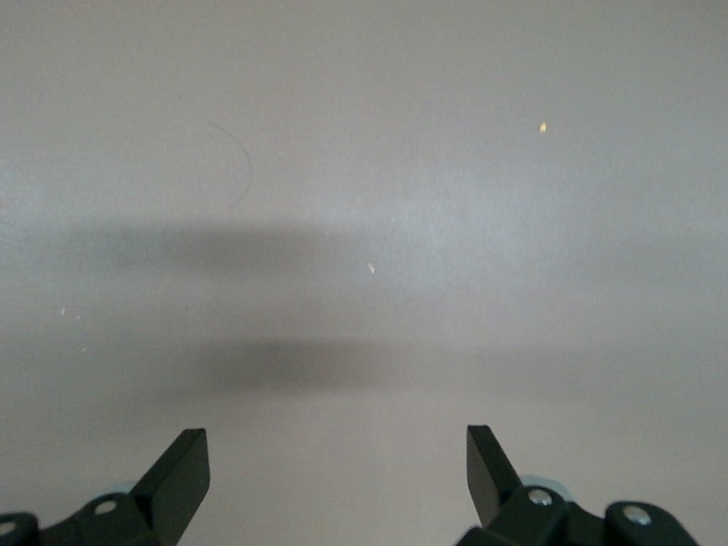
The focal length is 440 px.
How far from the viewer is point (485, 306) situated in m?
0.302

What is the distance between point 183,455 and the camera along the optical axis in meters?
0.130

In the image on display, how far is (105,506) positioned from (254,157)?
22.7 centimetres

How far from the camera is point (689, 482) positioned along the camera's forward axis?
319mm

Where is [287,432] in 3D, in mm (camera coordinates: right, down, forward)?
(-55, 109, 303)

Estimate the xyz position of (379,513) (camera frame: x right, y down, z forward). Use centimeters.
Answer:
(0.9, 16.9, 31.0)

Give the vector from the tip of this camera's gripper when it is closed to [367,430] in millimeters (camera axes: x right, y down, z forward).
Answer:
(12, 48, 141)

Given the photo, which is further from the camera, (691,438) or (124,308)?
(691,438)

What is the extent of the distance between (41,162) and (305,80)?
178mm

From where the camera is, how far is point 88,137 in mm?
281

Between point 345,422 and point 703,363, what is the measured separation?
0.851 ft

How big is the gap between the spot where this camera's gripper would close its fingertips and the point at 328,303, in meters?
0.140

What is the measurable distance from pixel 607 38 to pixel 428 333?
0.232 metres

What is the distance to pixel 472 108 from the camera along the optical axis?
29.1cm

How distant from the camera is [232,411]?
0.300m

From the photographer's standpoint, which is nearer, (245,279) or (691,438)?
(245,279)

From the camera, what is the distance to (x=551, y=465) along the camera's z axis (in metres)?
0.313

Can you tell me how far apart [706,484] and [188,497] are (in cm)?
36.7

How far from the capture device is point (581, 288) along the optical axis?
0.304 metres

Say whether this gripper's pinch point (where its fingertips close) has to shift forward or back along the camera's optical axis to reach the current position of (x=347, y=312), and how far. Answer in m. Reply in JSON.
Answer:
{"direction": "forward", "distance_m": 0.134}

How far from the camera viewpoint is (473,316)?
0.302 metres

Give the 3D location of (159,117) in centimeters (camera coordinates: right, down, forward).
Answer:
(-13.4, -10.2, 28.3)

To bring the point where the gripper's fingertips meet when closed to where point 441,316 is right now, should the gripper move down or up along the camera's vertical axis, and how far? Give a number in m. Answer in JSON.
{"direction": "up", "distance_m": 0.031}

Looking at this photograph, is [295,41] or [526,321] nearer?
[295,41]

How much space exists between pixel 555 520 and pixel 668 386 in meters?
0.280
